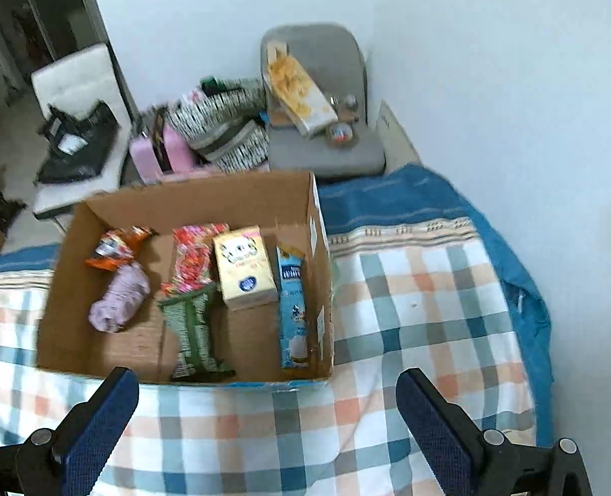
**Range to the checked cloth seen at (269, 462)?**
28.4 centimetres

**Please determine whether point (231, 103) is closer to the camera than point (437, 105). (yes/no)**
no

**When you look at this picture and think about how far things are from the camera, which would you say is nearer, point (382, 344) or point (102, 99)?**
point (382, 344)

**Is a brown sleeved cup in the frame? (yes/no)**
no

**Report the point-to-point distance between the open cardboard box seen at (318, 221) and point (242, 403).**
22.1 centimetres

